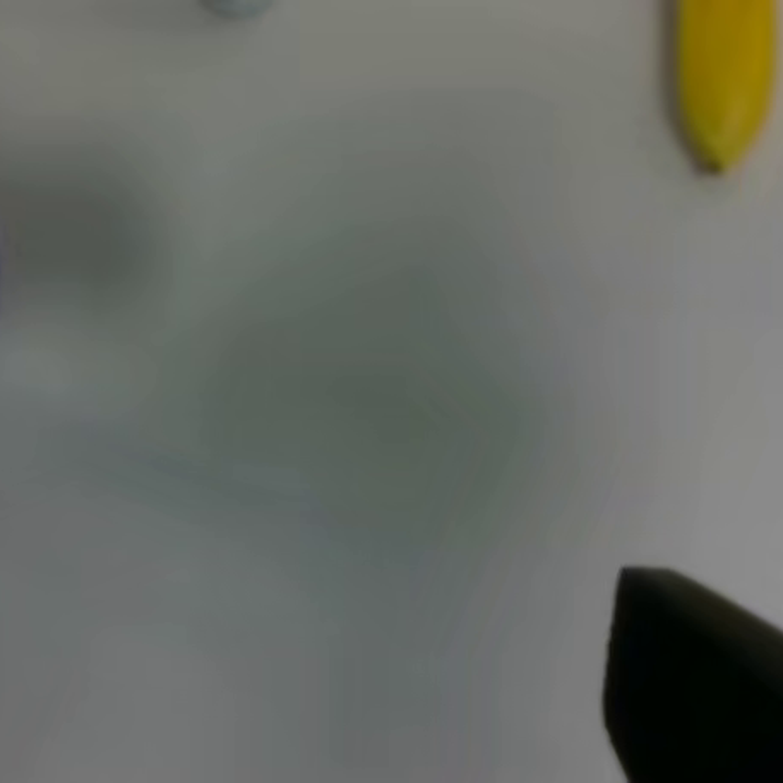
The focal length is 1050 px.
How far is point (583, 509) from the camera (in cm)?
36.6
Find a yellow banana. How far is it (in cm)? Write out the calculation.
Location: (723, 35)
Edges: (677, 85), (773, 85)
Size in the image = 773 - 677 = 96 px
Actual size ~ 3.5 cm
Depth = focal length * actual size / size in the image = 1050 * 3.5 / 96 = 38.3 cm
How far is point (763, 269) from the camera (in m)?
0.360
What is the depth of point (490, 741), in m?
0.360
